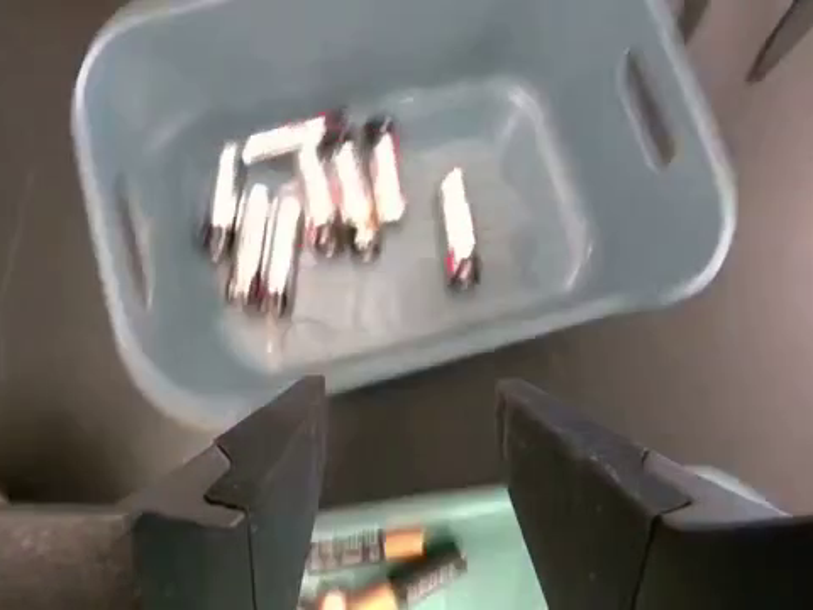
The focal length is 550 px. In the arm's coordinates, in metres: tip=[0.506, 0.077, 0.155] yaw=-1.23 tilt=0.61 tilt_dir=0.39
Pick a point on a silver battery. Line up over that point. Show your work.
Silver battery: pixel (463, 255)
Where the gripper would land: (399, 437)
Error right in the image: about 0.028 m
Error up in the image: about 0.076 m
Image right, in the arm's axes = (cos(yaw), sin(yaw)) = (cos(-1.23), sin(-1.23)) = (0.334, -0.942)
Image up, in the arm's axes = (-sin(yaw), cos(yaw)) = (0.942, 0.334)
Move = error right * image right + error up * image up = 0.028 * (0.334, -0.942) + 0.076 * (0.942, 0.334) = (0.081, -0.001) m
New position = tip + move = (0.506, 0.077) + (0.081, -0.001) = (0.587, 0.076) m
Distance to move = sqrt(0.081^2 + (-0.001)^2) = 0.081 m
Already lined up (within 0.02 m)? 0.081 >= 0.02, so no
